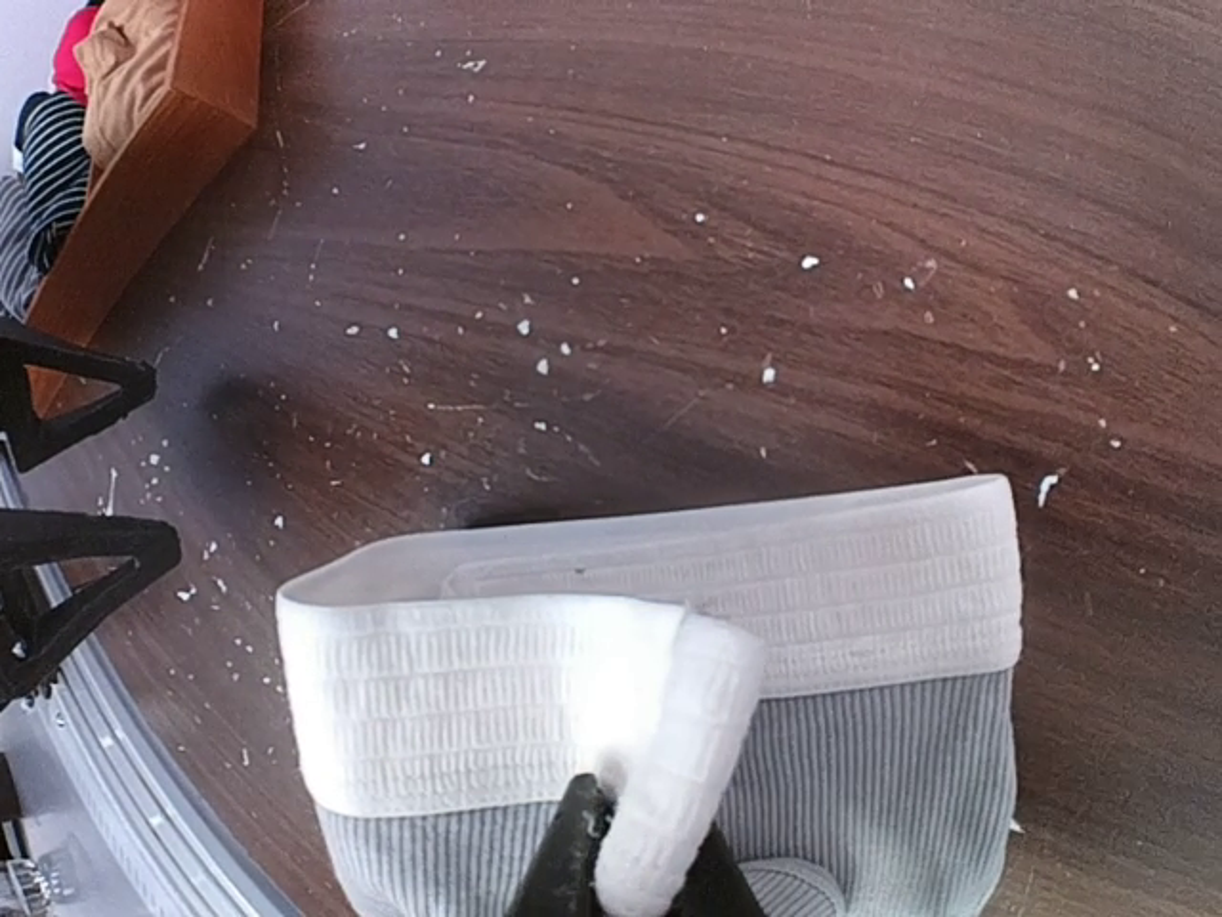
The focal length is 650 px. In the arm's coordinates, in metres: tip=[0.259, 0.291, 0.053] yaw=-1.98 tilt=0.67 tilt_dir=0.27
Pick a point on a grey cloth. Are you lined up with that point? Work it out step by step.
Grey cloth: at (875, 784)
Going straight down, the gripper lands at: (719, 723)
Error right in the picture: about 0.035 m
Error up in the picture: about -0.008 m
Picture right, in the arm's axes = (cos(yaw), sin(yaw)) = (cos(-1.98), sin(-1.98)) = (-0.398, -0.917)
Picture up, in the arm's axes = (-sin(yaw), cos(yaw)) = (0.917, -0.398)
Move = error right * picture right + error up * picture up = 0.035 * (-0.398, -0.917) + (-0.008) * (0.917, -0.398) = (-0.021, -0.029) m
Target = tip + move = (0.259, 0.291) + (-0.021, -0.029) = (0.238, 0.262) m
Distance to move = sqrt((-0.021)^2 + (-0.029)^2) = 0.036 m
Lined up (within 0.02 m)? 0.036 >= 0.02, so no
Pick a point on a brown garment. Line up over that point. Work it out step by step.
Brown garment: at (125, 56)
Going straight down, the gripper lands at: (719, 723)
Error right in the picture: about -0.247 m
Error up in the picture: about 0.259 m
Picture right, in the arm's axes = (cos(yaw), sin(yaw)) = (cos(-1.98), sin(-1.98)) = (-0.398, -0.917)
Picture up, in the arm's axes = (-sin(yaw), cos(yaw)) = (0.917, -0.398)
Move = error right * picture right + error up * picture up = -0.247 * (-0.398, -0.917) + 0.259 * (0.917, -0.398) = (0.336, 0.123) m
Target = tip + move = (0.259, 0.291) + (0.336, 0.123) = (0.595, 0.414) m
Distance to move = sqrt(0.336^2 + 0.123^2) = 0.358 m
Lined up before moving (within 0.02 m)? 0.358 >= 0.02, so no
